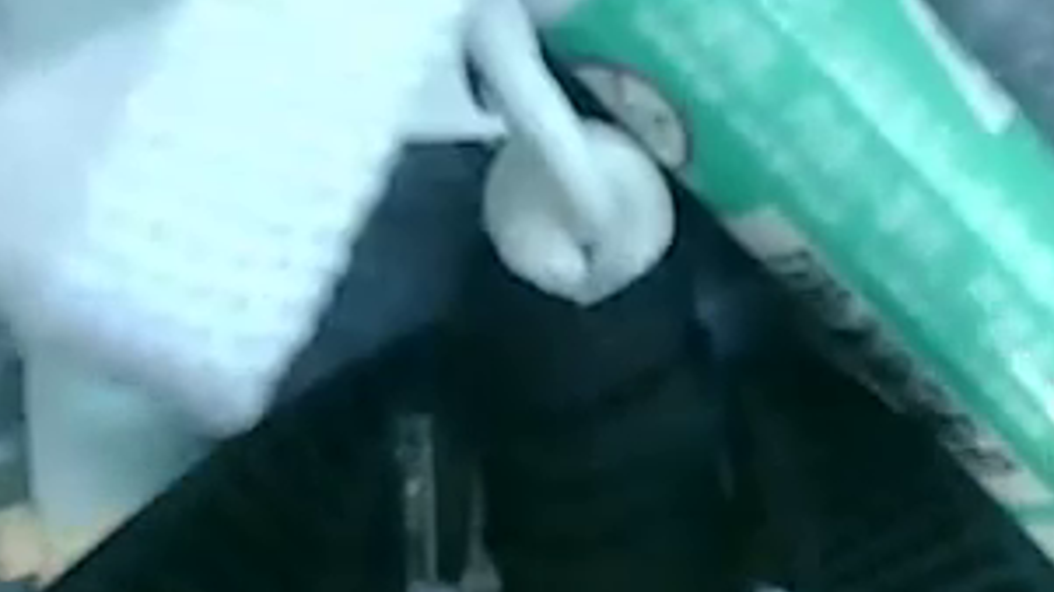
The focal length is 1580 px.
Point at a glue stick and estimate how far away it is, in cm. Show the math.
Position in the image: (730, 15)
Opposite edges: (794, 290), (1007, 97)
Size in the image = sqrt((1007 - 794)**2 + (290 - 97)**2) = 287 px
Actual size ~ 1.9 cm
Depth = focal length * actual size / size in the image = 1580 * 1.9 / 287 = 10.5 cm
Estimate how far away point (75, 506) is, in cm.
11.4
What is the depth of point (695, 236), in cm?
11.1
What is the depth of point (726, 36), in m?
0.097
